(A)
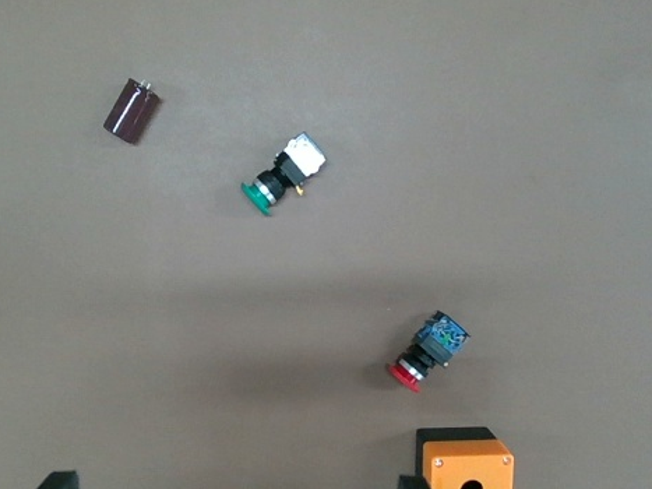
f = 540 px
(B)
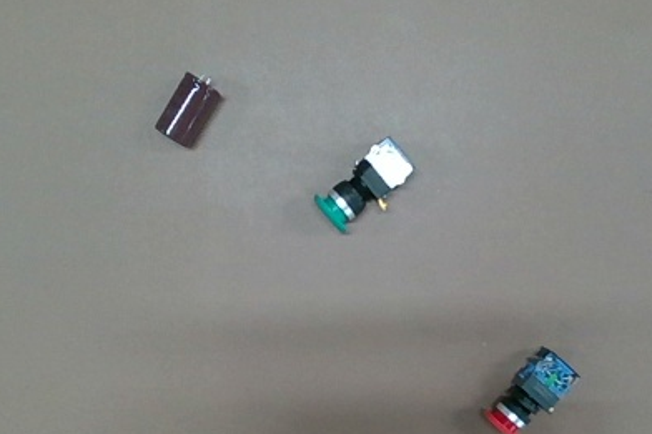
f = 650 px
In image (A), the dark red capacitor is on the left.
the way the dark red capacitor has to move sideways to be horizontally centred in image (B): right.
